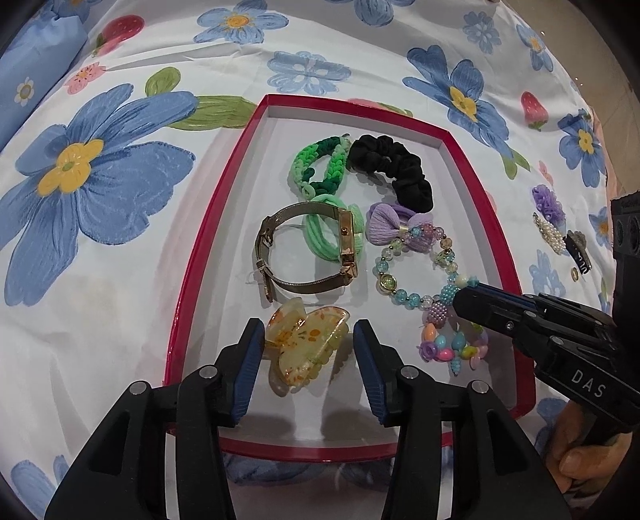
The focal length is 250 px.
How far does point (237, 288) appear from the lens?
0.135m

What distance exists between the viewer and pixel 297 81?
0.850 ft

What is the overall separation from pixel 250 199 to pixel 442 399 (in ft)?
0.524

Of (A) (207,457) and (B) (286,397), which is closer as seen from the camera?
(A) (207,457)

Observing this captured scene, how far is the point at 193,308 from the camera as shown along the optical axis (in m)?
0.111

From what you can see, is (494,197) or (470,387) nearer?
(470,387)

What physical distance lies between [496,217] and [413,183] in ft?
0.267

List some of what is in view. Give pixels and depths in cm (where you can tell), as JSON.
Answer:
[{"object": "purple bow tie", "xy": [390, 223]}, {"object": "watch", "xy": [303, 251], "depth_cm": 15.3}, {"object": "red tray", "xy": [208, 224], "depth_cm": 12.9}, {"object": "pastel bead bracelet", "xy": [417, 271]}]

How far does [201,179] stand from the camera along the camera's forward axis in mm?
162

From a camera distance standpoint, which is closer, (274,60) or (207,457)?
(207,457)

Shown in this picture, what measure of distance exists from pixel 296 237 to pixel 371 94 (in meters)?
0.246

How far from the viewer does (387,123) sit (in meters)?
0.230

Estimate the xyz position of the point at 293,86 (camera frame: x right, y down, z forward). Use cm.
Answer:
(-2.0, -22.5, 25.6)

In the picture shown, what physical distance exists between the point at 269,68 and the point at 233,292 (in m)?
0.302

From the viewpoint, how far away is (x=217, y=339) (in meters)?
0.119

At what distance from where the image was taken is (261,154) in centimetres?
18.8

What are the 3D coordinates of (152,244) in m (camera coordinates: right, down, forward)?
(-0.098, -0.012, 0.132)

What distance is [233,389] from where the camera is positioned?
0.232ft
